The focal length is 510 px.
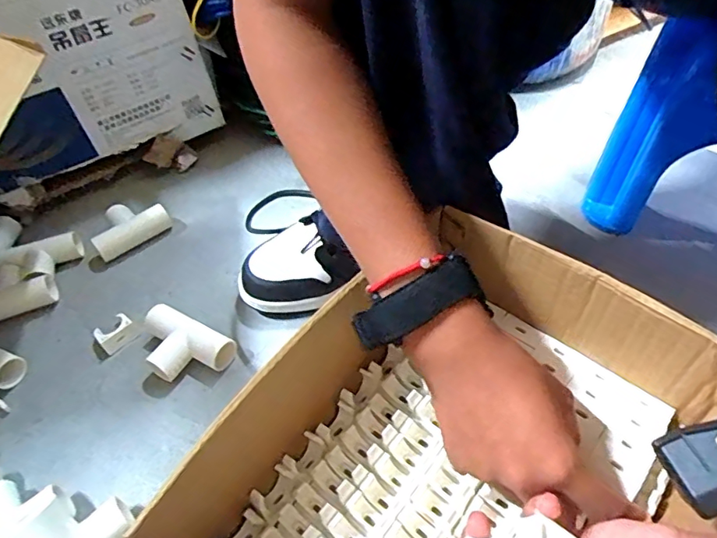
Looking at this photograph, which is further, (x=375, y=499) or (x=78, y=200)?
(x=78, y=200)

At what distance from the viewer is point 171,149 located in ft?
2.06

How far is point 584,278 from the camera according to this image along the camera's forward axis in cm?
33.6

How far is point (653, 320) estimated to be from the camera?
1.026 ft

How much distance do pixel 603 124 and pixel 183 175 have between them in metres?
0.52

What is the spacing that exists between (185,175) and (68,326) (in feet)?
0.78

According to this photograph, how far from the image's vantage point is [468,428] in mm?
283

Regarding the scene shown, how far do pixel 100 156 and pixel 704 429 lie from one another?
62.1 cm

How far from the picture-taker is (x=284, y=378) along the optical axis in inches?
12.40

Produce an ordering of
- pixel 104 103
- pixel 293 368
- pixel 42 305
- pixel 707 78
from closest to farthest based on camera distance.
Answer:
pixel 293 368 → pixel 707 78 → pixel 42 305 → pixel 104 103

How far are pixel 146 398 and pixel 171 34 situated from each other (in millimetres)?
395

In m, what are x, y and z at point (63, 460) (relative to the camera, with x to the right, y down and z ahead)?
(-0.237, 0.154, 0.409)

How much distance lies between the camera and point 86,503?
15.26 inches

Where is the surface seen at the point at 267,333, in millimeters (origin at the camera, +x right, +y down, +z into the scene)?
(-85, 60, 476)

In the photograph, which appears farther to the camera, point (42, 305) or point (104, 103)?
point (104, 103)

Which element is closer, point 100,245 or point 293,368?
point 293,368

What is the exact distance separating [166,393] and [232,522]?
14.5 cm

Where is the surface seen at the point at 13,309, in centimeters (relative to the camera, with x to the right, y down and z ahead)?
(-34.0, 4.0, 50.2)

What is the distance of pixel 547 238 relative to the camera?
514 millimetres

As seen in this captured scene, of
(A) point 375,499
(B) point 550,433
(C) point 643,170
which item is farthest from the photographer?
(C) point 643,170

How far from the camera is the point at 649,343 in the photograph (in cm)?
32.6

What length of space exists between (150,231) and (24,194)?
15.9cm

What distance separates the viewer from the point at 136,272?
1.754ft
